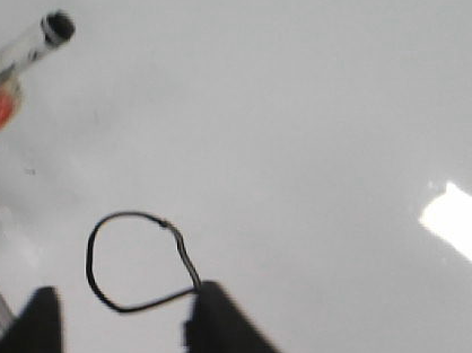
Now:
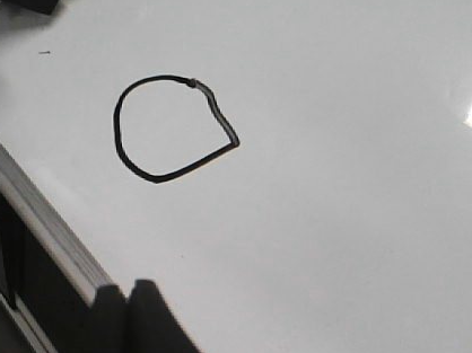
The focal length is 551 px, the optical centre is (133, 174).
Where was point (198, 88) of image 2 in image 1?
[168, 229]
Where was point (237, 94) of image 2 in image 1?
[204, 239]
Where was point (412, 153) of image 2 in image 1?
[355, 324]
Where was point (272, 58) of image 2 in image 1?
[238, 211]
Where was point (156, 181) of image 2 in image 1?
[121, 311]
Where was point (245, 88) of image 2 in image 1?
[211, 235]
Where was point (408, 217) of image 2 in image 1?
out of view
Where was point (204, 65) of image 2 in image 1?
[176, 207]
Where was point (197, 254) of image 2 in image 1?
out of view
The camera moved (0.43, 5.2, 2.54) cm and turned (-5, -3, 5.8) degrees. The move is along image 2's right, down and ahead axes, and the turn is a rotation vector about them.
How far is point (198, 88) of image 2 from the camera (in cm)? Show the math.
In image 1: (168, 229)
Lens distortion: small
Corrected for the turn = (168, 229) rotated by (5, 3, -5.8) degrees = (200, 176)
Shift in y = 176 - 88 = 88 px
Pixels from centre = 176 - 174 = 2 px
Depth = (focal length * move down - pixels from centre * move ahead) / shift = (551 * 5.2 - 2 * 2.54) / 88 = (2865.2 - 5.08) / 88 = 2860.12 / 88 = 32.5 cm
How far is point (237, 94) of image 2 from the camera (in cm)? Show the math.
In image 1: (204, 239)
Lens distortion: small
Corrected for the turn = (204, 239) rotated by (5, 3, -5.8) degrees = (237, 182)
Shift in y = 182 - 94 = 88 px
Pixels from centre = 182 - 174 = 8 px
Depth = (focal length * move down - pixels from centre * move ahead) / shift = (551 * 5.2 - 8 * 2.54) / 88 = (2865.2 - 20.32) / 88 = 2844.88 / 88 = 32.3 cm
